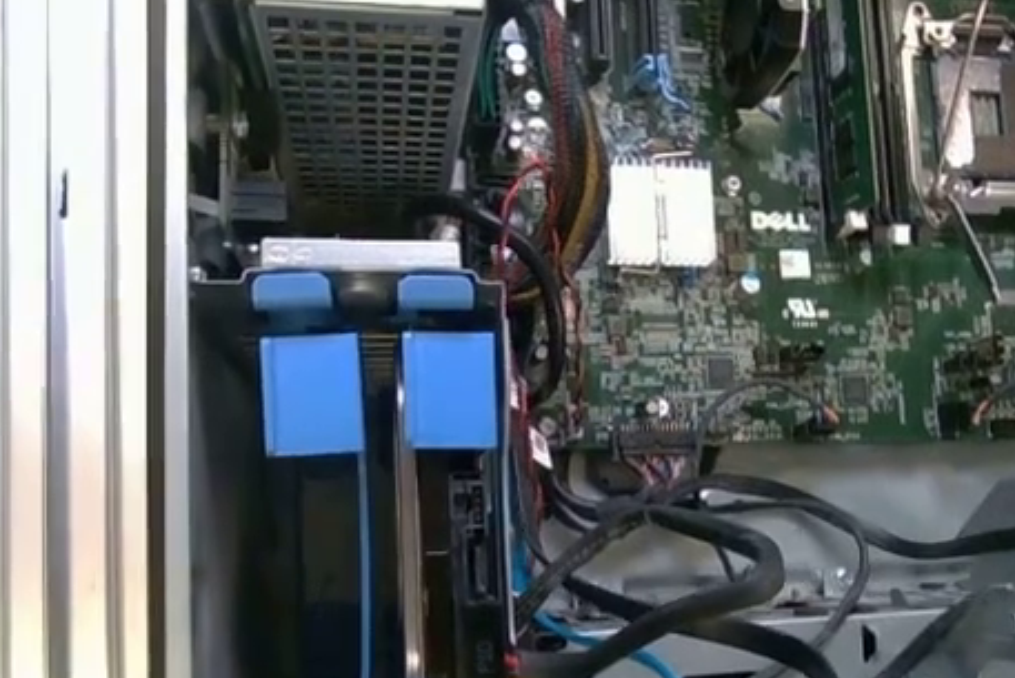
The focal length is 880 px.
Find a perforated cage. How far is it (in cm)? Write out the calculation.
Location: (372, 85)
Opposite edges: (278, 104), (462, 113)
Size in the image = √((462 − 278)² + (113 − 104)²) = 184 px
Real size ≈ 4.9 cm
Depth = focal length × real size / size in the image = 880 × 4.9 / 184 = 23.4 cm
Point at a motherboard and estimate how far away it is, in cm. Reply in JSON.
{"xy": [885, 236], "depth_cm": 35.4}
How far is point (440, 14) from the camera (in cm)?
19.6
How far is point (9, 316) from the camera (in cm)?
32.9
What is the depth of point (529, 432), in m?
0.29
